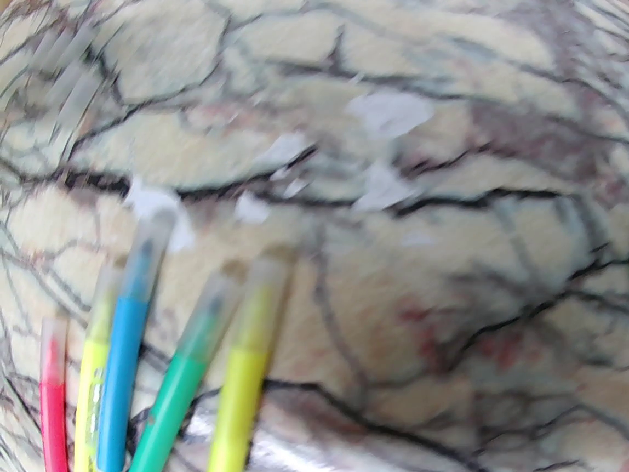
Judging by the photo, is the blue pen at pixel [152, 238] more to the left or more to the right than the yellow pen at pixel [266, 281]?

left

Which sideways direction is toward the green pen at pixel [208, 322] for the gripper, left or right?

left

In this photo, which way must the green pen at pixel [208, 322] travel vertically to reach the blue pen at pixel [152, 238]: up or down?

up

